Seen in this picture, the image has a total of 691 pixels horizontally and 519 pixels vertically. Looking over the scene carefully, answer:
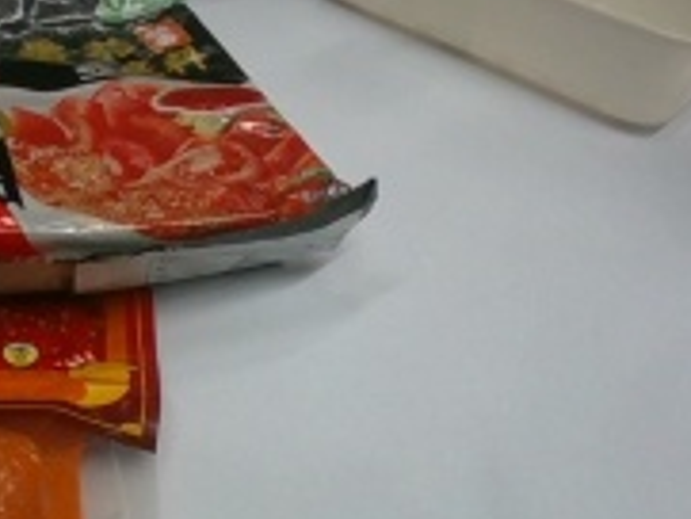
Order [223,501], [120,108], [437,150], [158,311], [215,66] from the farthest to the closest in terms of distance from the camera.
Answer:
[437,150] > [215,66] > [120,108] > [158,311] > [223,501]

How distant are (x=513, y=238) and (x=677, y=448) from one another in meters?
0.104

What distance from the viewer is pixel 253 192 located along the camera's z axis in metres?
0.256

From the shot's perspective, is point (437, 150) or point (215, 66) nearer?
point (215, 66)

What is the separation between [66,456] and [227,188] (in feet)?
0.324

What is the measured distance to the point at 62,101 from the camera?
27.7 centimetres

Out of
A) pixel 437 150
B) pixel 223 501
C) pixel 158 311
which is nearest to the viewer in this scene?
pixel 223 501

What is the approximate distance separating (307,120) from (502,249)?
0.108 metres

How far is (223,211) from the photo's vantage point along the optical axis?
0.241 meters

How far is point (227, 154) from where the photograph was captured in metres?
0.269

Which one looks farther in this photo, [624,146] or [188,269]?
[624,146]

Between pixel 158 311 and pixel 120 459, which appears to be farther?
pixel 158 311

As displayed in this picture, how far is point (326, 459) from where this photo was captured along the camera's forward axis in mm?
212

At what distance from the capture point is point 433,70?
43.9 centimetres

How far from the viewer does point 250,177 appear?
10.32 inches

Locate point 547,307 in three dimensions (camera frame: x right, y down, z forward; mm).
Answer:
(69, 17, 290)

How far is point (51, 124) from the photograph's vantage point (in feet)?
0.849

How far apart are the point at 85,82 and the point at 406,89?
0.171 meters

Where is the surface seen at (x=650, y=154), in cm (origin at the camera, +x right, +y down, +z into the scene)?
(14.6, -5.0, 41.1)

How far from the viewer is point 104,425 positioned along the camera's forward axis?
0.192 meters

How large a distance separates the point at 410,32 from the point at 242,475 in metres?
0.333

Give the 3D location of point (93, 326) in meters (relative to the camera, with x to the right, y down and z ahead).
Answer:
(-0.070, 0.018, 0.224)

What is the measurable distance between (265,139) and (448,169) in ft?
0.330
